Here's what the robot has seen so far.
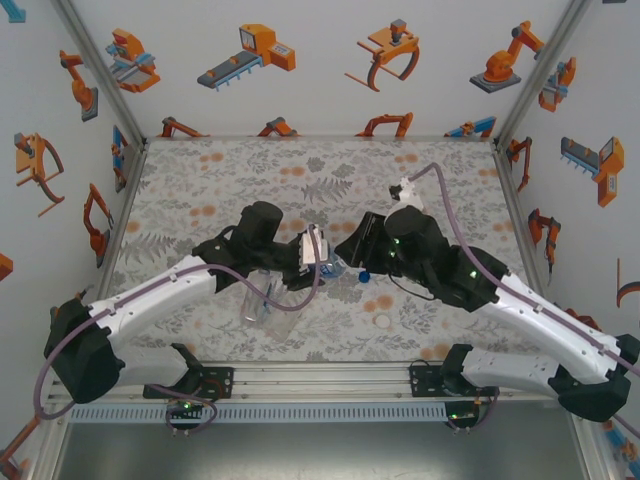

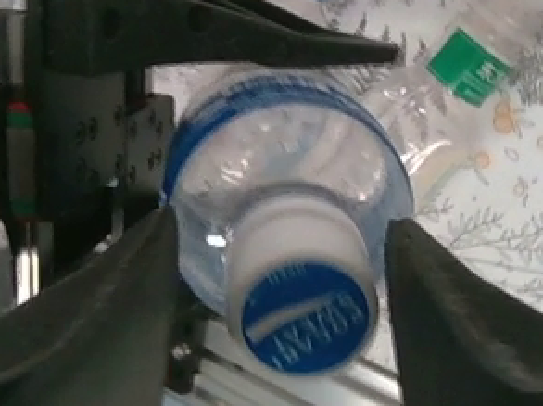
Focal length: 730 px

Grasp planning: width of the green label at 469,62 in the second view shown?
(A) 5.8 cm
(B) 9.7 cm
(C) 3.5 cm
(C)
